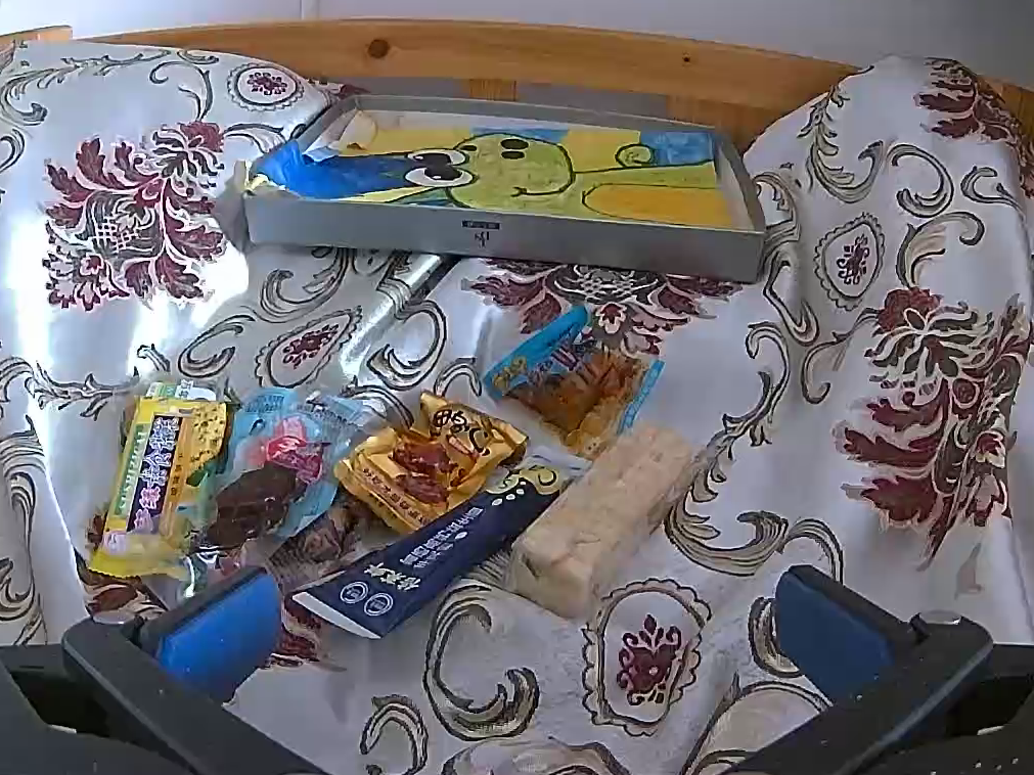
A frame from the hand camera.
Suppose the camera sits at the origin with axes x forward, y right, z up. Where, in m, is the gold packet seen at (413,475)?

(0.382, -0.058, -0.044)

